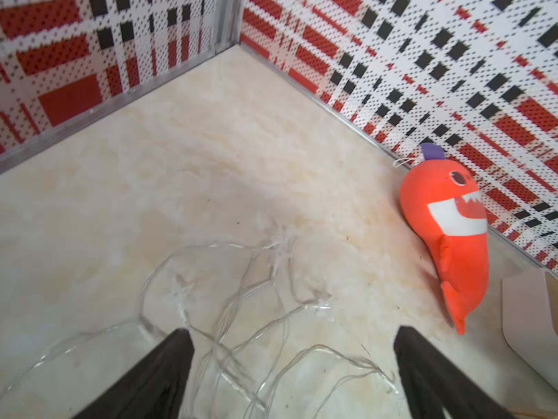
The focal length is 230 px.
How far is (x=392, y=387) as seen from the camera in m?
0.24

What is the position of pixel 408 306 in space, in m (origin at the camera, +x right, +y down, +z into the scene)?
(0.168, 0.116, 0.295)

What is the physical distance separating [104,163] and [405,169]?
0.47m

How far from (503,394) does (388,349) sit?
0.584 feet

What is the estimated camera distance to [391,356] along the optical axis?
10.06 inches

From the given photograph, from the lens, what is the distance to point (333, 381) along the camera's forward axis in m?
0.22

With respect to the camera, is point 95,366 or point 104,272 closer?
point 95,366

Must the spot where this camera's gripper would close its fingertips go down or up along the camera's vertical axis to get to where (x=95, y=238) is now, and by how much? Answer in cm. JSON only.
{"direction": "up", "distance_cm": 2.6}

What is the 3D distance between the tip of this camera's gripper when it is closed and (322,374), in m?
0.17

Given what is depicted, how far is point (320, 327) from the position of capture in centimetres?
24.4

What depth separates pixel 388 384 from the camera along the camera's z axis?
9.46 inches

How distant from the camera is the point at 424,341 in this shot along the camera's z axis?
0.267 feet

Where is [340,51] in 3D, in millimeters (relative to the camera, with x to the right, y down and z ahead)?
(112, -266, 414)

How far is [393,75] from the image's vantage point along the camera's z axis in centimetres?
40.5

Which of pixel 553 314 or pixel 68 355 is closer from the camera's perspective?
pixel 68 355

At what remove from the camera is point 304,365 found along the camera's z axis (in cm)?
22.2

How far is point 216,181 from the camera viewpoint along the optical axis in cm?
28.4

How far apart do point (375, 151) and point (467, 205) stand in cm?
18.1

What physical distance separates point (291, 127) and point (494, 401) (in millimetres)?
365

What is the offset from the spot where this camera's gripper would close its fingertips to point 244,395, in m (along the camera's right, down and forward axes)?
(-0.034, 0.093, 0.101)

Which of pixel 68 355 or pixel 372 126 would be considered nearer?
pixel 68 355

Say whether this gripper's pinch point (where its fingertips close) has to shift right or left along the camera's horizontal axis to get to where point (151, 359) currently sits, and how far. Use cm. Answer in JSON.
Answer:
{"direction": "left", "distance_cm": 4.5}

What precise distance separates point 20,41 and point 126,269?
215mm

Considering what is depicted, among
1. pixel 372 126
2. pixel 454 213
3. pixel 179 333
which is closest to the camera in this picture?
pixel 179 333

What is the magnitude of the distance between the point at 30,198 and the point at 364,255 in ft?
1.13

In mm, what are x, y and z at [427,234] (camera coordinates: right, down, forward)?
(212, 33, 323)

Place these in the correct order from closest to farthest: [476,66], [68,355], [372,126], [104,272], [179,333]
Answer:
[179,333], [68,355], [104,272], [476,66], [372,126]
